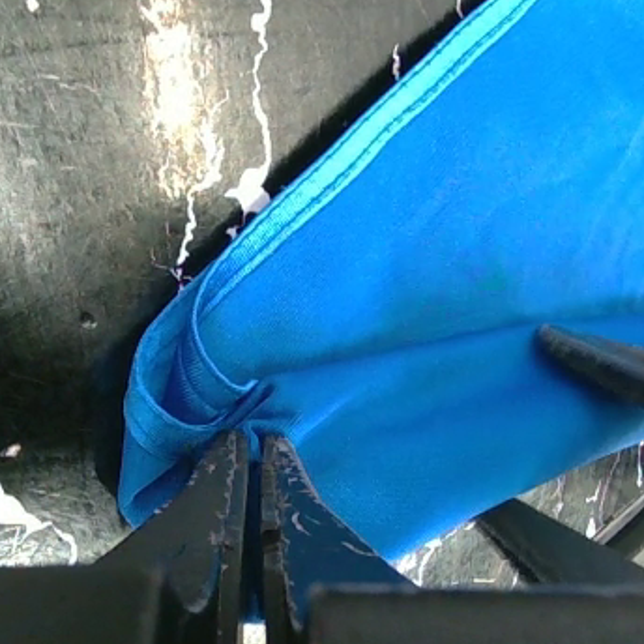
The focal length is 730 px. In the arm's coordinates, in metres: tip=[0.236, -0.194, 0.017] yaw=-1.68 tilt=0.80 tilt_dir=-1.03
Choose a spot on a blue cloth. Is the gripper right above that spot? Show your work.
Blue cloth: at (504, 199)
Where the gripper would land: (259, 451)
Error right in the picture ≈ 0.086 m
Error up in the picture ≈ 0.040 m
Picture right, in the arm's axes = (cos(yaw), sin(yaw)) = (cos(-1.68), sin(-1.68)) = (-0.109, -0.994)
Picture up, in the arm's axes = (-sin(yaw), cos(yaw)) = (0.994, -0.109)
Move = error right × picture right + error up × picture up = 0.086 × (-0.109, -0.994) + 0.040 × (0.994, -0.109) = (0.030, -0.090) m
New position = tip + move = (0.236, -0.194) + (0.030, -0.090) = (0.266, -0.284) m
Distance to move = √(0.030² + (-0.090)²) = 0.095 m
Lined up (within 0.02 m)? 0.095 ≥ 0.02, so no
